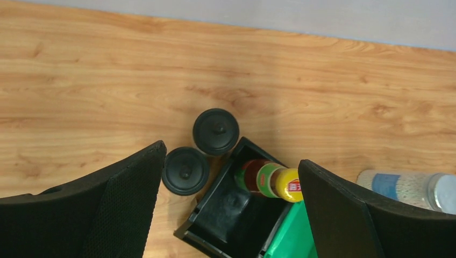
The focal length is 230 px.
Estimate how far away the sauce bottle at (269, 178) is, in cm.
26.9
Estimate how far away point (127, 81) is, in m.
0.396
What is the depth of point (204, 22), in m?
0.435
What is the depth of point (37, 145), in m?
0.359
